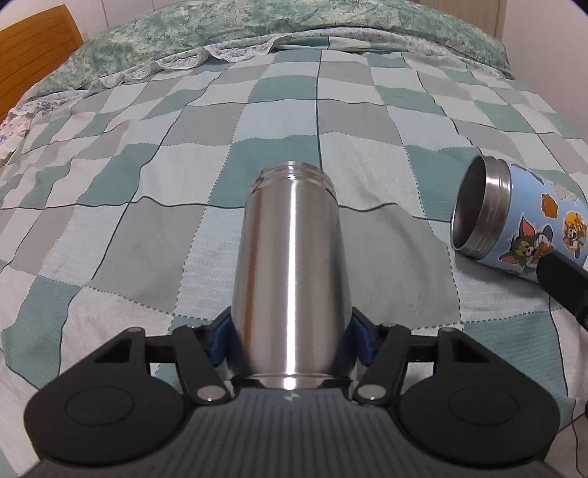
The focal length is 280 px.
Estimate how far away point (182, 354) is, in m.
0.078
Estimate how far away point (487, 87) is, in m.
0.430
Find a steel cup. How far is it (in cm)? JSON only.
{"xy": [291, 264], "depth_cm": 12.4}
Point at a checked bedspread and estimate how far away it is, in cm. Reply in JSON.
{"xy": [183, 165], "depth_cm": 27.3}
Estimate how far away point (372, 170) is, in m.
0.247
